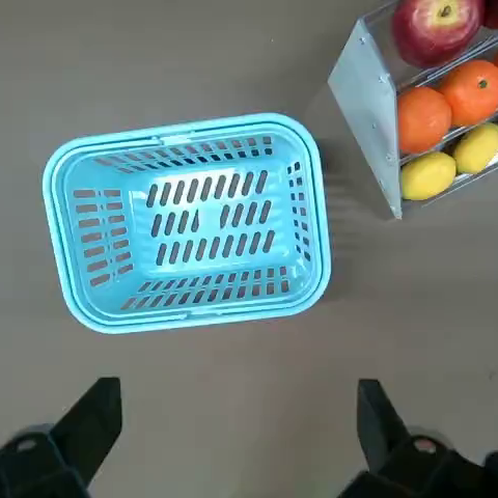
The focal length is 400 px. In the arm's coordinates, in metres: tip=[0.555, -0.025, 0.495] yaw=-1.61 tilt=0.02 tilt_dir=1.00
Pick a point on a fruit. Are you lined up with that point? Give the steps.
Fruit: at (433, 30)
Where the gripper would land: (267, 249)
Offset right in the picture ≈ 0.155 m
Offset up in the picture ≈ 0.227 m
Picture right, in the arm's axes = (cos(yaw), sin(yaw)) = (cos(-1.61), sin(-1.61)) = (-0.039, -0.999)
Picture up, in the arm's axes = (-sin(yaw), cos(yaw)) = (0.999, -0.039)
Move = offset right × picture right + offset up × picture up = 0.155 × (-0.039, -0.999) + 0.227 × (0.999, -0.039) = (0.221, -0.164) m
Target = tip + move = (0.555, -0.025) + (0.221, -0.164) = (0.776, -0.189) m
Length of the move = √(0.221² + (-0.164)²) = 0.275 m
Lined up (within 0.02 m)? 0.275 ≥ 0.02, so no
